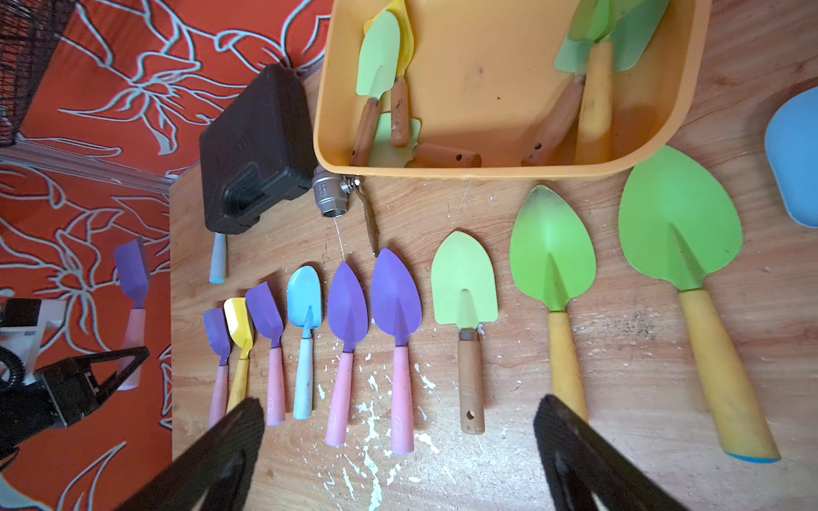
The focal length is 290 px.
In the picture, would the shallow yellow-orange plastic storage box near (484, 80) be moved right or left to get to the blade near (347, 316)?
left
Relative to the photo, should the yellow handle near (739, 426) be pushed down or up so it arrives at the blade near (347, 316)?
up
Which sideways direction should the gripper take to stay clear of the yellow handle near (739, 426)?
left
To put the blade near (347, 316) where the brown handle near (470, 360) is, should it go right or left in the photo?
right
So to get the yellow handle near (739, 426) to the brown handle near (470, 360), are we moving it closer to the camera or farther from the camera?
farther
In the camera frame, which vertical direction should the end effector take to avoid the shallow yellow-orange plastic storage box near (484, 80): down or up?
down
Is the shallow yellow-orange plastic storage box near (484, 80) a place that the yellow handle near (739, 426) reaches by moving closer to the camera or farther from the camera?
farther
